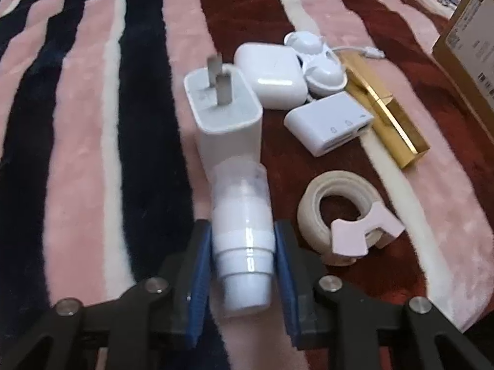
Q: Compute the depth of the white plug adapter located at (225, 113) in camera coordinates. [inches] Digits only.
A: 4.5
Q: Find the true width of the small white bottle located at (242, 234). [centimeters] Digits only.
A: 2.3
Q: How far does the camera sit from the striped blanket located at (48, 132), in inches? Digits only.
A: 5.6
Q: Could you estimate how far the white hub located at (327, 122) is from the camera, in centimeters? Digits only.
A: 16.0
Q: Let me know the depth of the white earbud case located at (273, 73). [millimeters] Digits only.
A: 175
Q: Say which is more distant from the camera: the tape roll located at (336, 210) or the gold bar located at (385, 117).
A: gold bar
